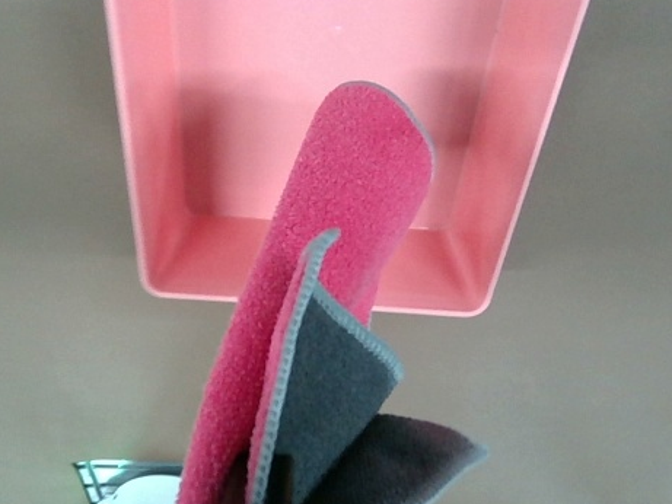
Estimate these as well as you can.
sensor-to-pixel x=443, y=88 distance: 41.7cm
sensor-to-pixel x=607, y=398 distance: 59.7cm
sensor-to-pixel x=623, y=482 distance: 68.1cm
